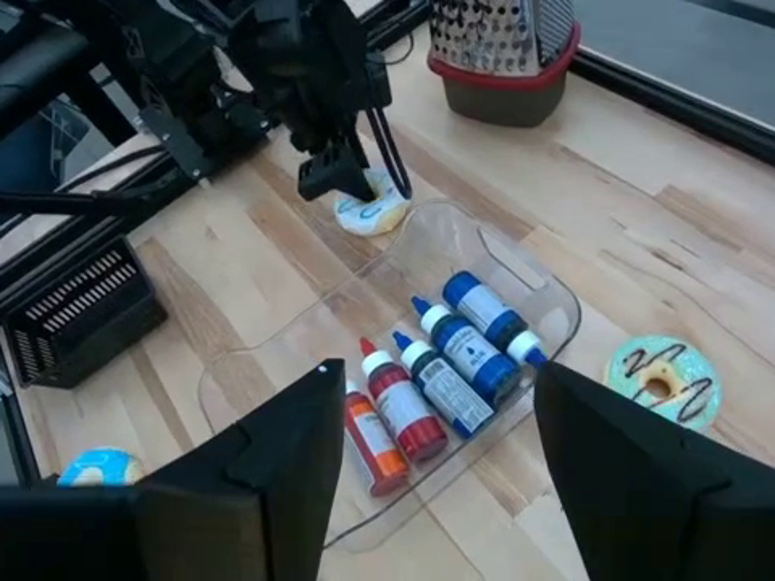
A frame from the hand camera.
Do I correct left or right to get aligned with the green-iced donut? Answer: Right.
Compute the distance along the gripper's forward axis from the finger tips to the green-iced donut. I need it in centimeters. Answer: 26.3 centimeters.
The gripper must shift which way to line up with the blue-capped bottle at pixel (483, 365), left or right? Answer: Right.
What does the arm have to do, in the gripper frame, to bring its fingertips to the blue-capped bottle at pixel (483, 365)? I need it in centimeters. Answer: 6.1 centimeters right; 14.8 centimeters down; 27.9 centimeters forward.
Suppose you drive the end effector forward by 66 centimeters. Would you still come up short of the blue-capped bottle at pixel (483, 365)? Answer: No.
